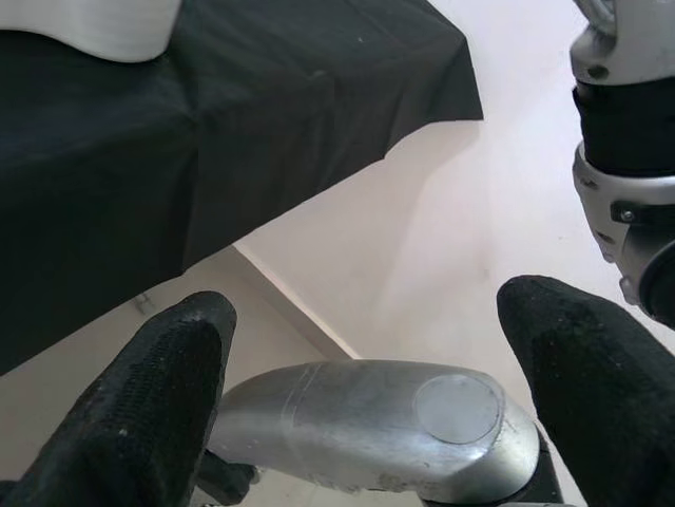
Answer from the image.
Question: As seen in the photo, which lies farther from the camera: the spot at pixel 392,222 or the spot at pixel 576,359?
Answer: The spot at pixel 392,222, I'd say.

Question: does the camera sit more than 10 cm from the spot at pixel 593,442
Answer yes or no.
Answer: No.

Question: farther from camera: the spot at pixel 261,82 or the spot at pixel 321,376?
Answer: The spot at pixel 321,376 is further.

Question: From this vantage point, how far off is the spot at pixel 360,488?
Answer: It's about 33.2 cm away.

